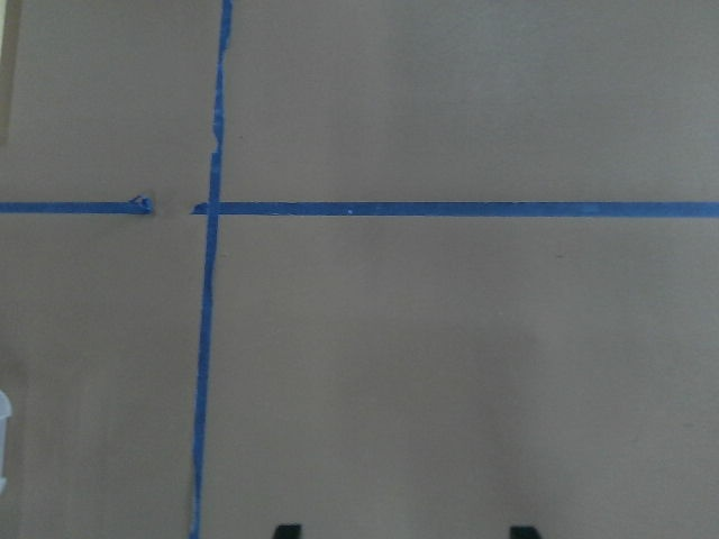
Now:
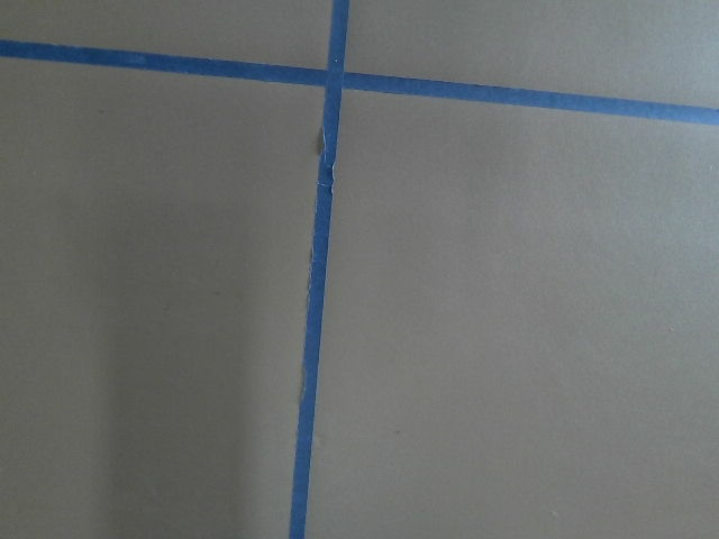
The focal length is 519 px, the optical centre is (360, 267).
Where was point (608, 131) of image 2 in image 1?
out of view
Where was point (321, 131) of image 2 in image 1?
out of view
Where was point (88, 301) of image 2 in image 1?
[551, 430]
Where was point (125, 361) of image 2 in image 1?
[589, 489]
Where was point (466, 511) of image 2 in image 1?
out of view
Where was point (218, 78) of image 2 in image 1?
[670, 218]
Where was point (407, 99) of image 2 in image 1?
out of view
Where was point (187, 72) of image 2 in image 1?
[639, 216]
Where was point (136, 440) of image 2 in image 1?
out of view
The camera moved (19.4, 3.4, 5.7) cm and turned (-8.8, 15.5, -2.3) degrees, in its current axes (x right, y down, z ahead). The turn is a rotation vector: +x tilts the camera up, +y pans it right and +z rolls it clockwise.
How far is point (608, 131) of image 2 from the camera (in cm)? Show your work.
In image 1: out of view, so can't triangulate
Estimated depth ≈ 32.9 cm
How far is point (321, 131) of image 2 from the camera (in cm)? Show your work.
In image 1: out of view, so can't triangulate
Estimated depth ≈ 32.1 cm
